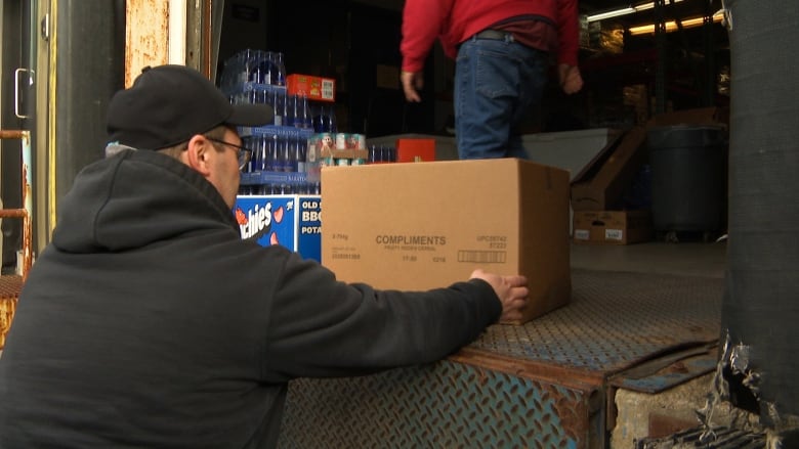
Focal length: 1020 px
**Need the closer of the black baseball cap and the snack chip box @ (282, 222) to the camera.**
the black baseball cap

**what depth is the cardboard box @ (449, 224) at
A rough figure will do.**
about 2.1 m

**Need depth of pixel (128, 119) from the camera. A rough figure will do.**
about 1.9 m

